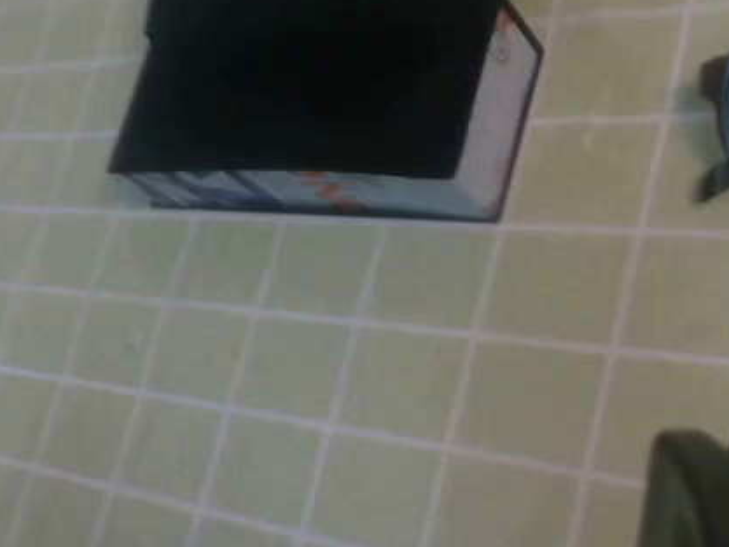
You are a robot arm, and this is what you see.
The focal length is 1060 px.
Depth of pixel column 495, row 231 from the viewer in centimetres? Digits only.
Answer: 38.5
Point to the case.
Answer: column 329, row 44
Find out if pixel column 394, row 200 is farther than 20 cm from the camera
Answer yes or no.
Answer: yes
